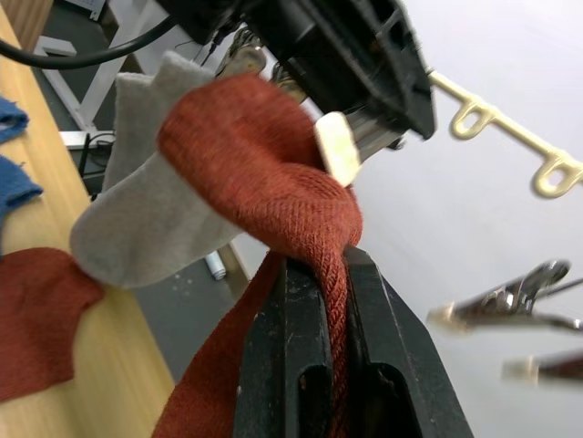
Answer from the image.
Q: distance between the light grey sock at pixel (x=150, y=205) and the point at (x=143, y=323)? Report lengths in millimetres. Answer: 115
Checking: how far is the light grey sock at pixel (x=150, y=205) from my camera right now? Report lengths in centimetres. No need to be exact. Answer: 20
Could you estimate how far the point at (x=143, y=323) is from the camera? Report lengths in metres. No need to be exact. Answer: 0.27
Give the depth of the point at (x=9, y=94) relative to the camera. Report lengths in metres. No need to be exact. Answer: 0.30
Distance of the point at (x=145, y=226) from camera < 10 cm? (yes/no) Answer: no
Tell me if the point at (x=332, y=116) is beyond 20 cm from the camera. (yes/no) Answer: no
